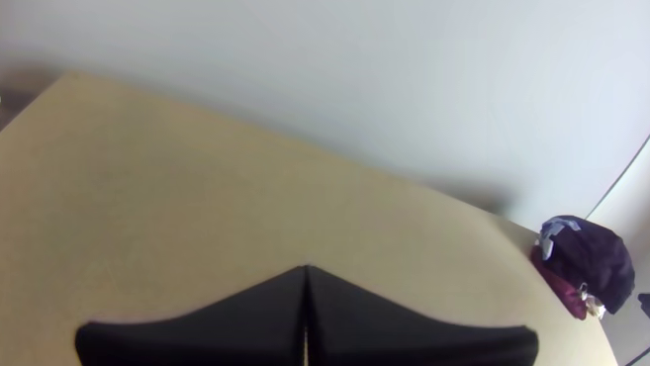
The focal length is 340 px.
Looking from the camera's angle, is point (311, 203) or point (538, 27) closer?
point (311, 203)

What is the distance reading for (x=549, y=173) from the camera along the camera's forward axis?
835mm

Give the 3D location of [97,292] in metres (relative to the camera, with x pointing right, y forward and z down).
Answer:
(-0.184, 0.223, 0.090)

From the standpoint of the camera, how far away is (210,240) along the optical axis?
324mm

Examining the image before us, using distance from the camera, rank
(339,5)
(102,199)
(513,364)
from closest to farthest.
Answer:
(513,364) < (102,199) < (339,5)

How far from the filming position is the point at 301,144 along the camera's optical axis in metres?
0.550

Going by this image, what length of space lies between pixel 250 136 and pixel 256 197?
13.5 cm

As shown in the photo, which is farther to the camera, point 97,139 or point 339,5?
point 339,5

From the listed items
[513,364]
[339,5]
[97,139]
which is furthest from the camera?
[339,5]

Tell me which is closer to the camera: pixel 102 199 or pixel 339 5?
pixel 102 199

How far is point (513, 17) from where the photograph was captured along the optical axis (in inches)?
21.75

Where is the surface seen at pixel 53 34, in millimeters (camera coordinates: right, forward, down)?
(-530, 467, -300)

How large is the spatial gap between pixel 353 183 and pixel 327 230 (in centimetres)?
13.6

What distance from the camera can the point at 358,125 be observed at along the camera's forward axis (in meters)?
0.689

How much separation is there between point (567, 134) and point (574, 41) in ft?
0.884

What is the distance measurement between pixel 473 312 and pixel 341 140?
16.86 inches

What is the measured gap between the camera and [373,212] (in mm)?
501

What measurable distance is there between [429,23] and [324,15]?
197 millimetres

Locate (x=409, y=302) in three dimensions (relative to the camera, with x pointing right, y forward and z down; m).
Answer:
(0.103, 0.388, 0.144)

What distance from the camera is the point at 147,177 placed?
0.344 meters

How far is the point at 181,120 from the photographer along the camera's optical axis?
453 millimetres

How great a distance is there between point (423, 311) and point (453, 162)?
18.85 inches

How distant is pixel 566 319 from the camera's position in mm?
540
